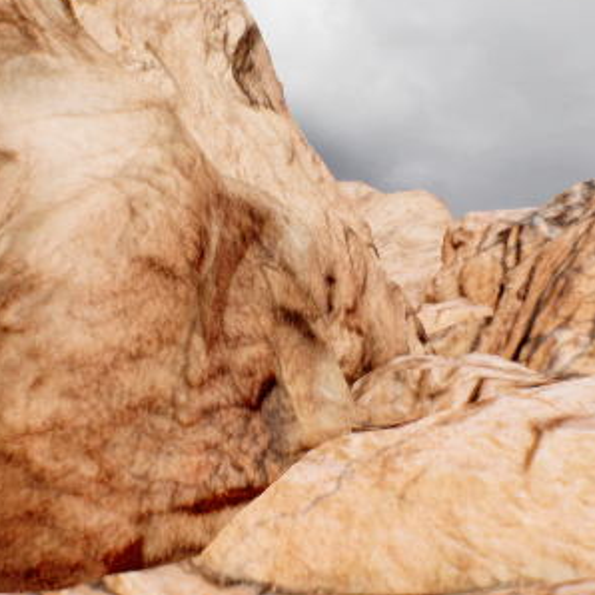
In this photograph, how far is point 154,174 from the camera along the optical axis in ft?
30.4

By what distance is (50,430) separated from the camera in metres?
8.32

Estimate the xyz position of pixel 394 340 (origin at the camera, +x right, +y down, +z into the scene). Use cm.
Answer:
(265, 111, 1754)

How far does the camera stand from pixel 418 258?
51992mm

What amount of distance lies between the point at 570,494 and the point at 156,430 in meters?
5.62

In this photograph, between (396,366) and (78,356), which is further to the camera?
(396,366)

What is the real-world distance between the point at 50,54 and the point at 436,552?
29.6 feet

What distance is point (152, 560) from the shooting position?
31.2 ft

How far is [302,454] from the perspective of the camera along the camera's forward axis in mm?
11119

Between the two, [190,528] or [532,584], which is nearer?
[532,584]

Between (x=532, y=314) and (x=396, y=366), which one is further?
(x=532, y=314)

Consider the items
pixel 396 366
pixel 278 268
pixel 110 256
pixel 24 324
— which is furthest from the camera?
pixel 396 366

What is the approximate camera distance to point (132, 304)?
8787 mm

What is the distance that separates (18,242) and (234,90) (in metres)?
10.4

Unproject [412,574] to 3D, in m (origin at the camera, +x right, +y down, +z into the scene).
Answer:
(1.47, 3.50, 8.40)

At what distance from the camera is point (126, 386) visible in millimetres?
8806

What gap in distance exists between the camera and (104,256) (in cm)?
860

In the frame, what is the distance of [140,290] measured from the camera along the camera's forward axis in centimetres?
886

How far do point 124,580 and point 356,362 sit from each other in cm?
780

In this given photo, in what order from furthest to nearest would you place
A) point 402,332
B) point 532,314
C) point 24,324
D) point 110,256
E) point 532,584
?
point 532,314
point 402,332
point 110,256
point 24,324
point 532,584

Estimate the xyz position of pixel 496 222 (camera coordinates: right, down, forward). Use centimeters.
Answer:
(1414, -546, 4496)

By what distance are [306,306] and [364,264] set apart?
15.3 ft

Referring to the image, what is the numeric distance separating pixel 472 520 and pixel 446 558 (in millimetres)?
638
